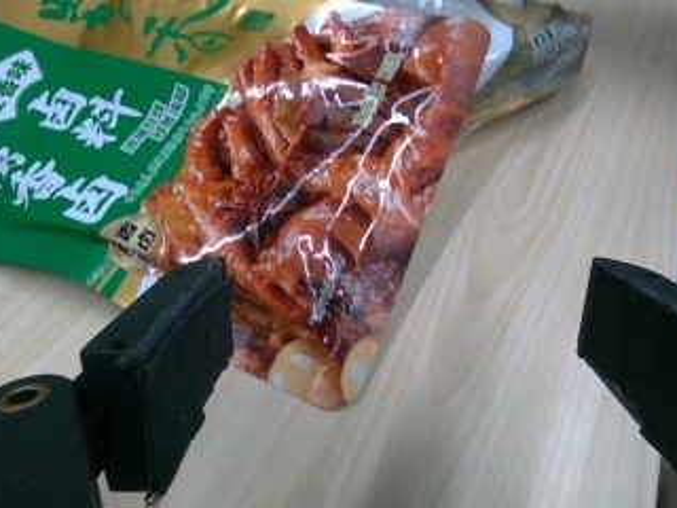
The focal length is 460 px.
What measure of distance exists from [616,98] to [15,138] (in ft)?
0.971

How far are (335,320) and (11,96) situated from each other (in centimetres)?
17.9

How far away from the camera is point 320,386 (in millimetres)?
147

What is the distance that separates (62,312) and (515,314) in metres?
0.160

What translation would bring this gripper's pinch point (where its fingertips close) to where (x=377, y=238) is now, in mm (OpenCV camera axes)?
(-2, -13, 50)

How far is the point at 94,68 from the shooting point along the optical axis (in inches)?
8.28

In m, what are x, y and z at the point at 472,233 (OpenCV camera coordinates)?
(0.055, -0.008, 0.185)

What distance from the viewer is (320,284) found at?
0.157 meters

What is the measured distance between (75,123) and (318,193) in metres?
0.116

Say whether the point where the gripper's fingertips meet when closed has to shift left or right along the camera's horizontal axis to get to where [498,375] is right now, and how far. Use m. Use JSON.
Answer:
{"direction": "right", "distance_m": 0.037}

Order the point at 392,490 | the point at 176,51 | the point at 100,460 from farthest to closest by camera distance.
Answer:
the point at 176,51 → the point at 392,490 → the point at 100,460

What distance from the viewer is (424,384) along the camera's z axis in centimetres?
14.8

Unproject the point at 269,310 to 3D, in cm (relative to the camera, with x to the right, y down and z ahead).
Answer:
(-2.3, 1.9, 15.5)

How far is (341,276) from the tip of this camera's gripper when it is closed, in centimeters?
4.8

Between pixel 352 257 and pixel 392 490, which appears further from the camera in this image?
pixel 352 257

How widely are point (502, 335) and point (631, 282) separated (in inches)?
3.30

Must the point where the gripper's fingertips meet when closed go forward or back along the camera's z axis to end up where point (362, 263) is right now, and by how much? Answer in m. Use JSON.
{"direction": "forward", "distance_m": 0.047}

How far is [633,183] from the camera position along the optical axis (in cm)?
20.4

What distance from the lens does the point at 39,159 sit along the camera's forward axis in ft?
0.643

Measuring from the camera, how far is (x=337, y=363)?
0.150m

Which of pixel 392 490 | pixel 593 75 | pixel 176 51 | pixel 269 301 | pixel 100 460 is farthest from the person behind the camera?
pixel 593 75

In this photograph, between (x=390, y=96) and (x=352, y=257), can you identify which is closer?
(x=352, y=257)

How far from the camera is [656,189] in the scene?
0.660 ft

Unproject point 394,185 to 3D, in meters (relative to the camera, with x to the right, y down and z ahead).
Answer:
(0.021, -0.025, 0.169)

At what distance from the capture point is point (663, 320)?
71mm

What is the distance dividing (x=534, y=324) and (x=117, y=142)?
0.178 metres

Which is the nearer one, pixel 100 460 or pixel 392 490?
pixel 100 460
